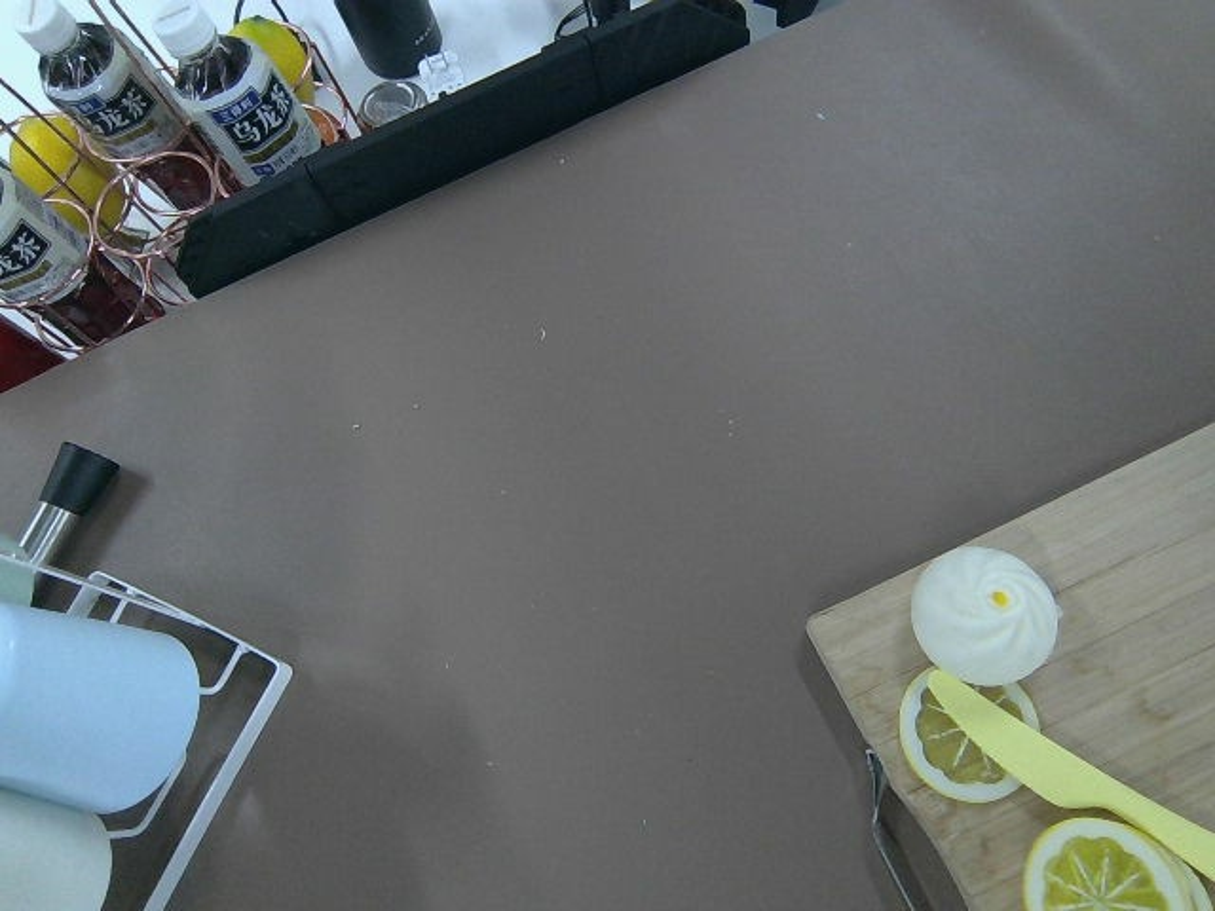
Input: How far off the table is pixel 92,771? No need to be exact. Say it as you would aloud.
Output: One hundred nine millimetres.
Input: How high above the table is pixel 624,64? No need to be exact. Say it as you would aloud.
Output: Twenty-four millimetres.
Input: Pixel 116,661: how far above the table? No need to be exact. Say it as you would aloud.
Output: One hundred sixteen millimetres.
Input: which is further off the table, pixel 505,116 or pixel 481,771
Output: Pixel 505,116.
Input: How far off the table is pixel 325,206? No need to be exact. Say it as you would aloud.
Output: Twenty-one millimetres.
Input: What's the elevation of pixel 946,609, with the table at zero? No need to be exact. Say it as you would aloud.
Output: Fifty millimetres.
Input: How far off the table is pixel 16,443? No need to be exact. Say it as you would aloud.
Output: Zero millimetres.
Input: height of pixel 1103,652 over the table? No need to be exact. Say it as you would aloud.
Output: Sixteen millimetres.
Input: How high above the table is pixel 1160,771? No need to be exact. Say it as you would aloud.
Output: Seventeen millimetres.
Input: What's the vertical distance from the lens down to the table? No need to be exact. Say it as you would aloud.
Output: Four hundred thirty-three millimetres.
